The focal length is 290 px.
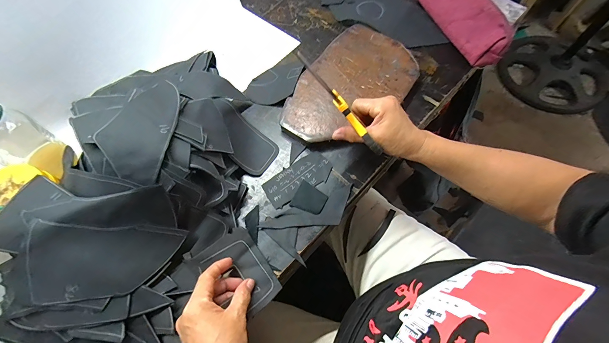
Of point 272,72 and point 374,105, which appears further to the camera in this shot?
point 272,72

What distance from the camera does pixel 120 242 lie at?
354mm

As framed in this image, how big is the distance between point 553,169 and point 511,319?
235 millimetres

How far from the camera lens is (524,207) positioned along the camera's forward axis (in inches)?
14.37

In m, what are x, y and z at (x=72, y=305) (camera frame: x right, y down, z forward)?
(-0.272, 0.157, 0.337)

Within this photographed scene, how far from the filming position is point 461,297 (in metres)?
0.249

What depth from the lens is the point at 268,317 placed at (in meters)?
0.549

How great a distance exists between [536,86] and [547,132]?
0.746ft

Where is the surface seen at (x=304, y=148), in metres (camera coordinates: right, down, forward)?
(0.000, -0.038, 0.471)

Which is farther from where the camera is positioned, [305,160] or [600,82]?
[600,82]

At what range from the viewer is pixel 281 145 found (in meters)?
0.477

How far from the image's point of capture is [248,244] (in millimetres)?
402

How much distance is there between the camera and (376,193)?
0.548 metres

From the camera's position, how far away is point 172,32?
0.546 meters

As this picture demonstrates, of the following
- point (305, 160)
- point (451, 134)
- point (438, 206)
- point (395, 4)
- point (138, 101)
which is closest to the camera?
point (138, 101)

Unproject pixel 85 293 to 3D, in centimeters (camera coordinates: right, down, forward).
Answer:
(-25.9, 14.4, 34.0)

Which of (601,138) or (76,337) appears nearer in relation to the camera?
(76,337)

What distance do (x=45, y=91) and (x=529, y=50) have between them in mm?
1795

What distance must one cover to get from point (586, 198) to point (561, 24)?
166.6 cm

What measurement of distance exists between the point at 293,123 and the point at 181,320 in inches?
12.24

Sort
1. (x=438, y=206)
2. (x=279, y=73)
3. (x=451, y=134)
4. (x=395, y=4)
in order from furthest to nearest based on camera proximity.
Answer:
(x=438, y=206) > (x=451, y=134) > (x=395, y=4) > (x=279, y=73)

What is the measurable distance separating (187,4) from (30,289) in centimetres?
50.8

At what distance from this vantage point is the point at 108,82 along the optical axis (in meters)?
0.513
